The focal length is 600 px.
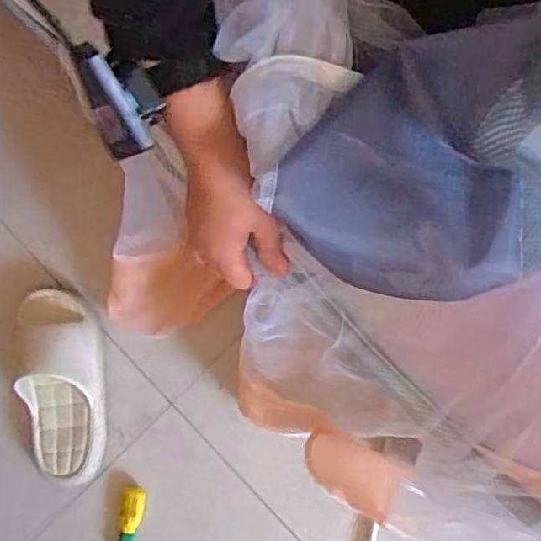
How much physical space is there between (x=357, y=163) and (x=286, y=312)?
14.6 centimetres

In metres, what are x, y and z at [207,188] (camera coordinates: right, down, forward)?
(-0.046, -0.060, 0.445)

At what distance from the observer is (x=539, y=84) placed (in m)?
0.307

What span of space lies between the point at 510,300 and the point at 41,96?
1.282 m

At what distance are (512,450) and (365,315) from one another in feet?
0.476

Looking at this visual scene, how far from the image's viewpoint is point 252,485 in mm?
872

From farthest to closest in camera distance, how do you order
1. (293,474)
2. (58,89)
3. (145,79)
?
(58,89) → (293,474) → (145,79)

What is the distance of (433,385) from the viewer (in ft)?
1.478

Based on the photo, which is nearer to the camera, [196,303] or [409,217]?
[409,217]

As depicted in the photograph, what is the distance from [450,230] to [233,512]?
632 mm

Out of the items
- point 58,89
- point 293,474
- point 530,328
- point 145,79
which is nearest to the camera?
point 145,79

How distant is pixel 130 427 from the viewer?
0.897 metres

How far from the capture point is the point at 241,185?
0.442m

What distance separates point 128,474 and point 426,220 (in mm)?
651

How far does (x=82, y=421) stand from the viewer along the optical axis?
88.7 centimetres

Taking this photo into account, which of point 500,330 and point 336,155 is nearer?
point 336,155

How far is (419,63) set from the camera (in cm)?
42.4

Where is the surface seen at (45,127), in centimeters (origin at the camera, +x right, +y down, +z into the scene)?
(-51.7, -32.9, 141.8)

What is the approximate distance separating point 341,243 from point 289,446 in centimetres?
57.2

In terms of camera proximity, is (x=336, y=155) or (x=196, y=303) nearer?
(x=336, y=155)

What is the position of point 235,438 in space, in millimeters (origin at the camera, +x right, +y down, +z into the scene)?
(-52, 251, 898)

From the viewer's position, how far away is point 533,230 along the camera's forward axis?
0.432m

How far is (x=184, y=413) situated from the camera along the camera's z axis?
907 millimetres
